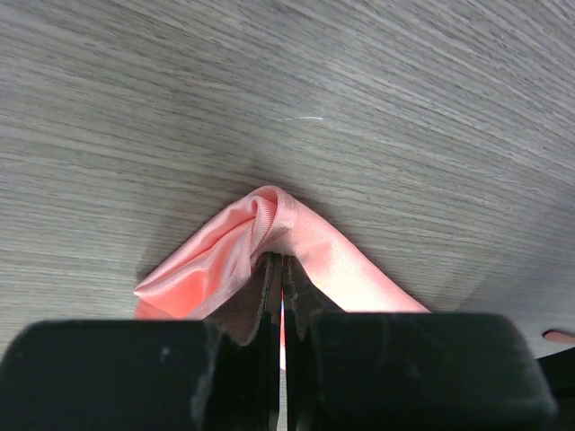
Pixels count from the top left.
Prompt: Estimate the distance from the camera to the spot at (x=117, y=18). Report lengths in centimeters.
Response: about 9.2 centimetres

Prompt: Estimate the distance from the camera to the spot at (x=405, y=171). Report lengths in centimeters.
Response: about 14.9 centimetres

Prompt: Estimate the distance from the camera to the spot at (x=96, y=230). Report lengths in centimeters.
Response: about 12.7 centimetres

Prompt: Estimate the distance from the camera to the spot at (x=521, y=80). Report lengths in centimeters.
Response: about 13.7 centimetres

